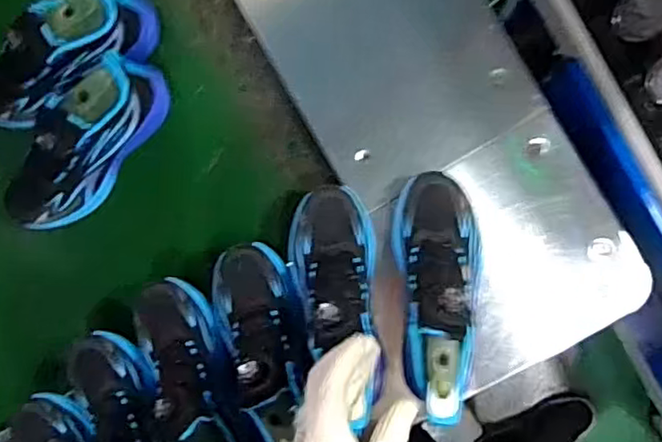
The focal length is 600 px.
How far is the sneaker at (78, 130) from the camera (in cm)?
70.3
